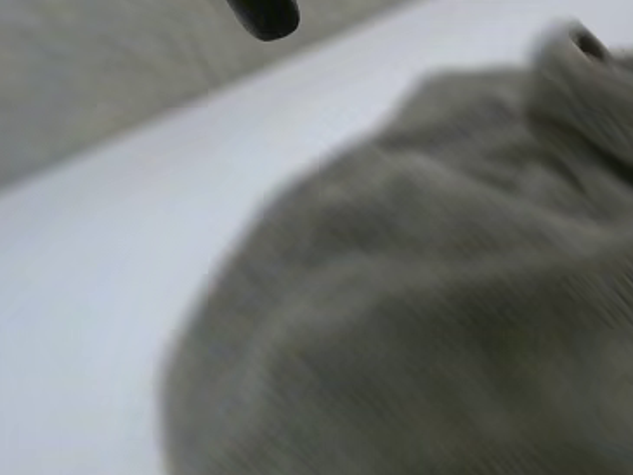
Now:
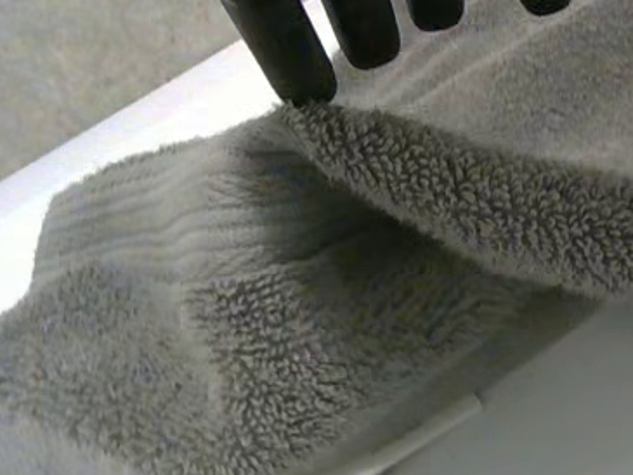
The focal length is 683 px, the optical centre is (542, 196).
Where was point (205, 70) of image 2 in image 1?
[40, 188]
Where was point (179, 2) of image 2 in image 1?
[17, 110]
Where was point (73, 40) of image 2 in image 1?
out of view
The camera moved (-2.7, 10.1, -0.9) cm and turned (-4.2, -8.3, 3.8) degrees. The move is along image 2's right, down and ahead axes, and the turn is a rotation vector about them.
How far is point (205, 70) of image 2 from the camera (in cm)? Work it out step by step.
Match in image 1: (40, 188)
Lens distortion: too large to triangulate
Depth ≈ 68.9 cm
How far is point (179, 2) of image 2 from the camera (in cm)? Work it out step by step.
Match in image 1: (17, 110)
Lens distortion: too large to triangulate
Depth ≈ 69.7 cm
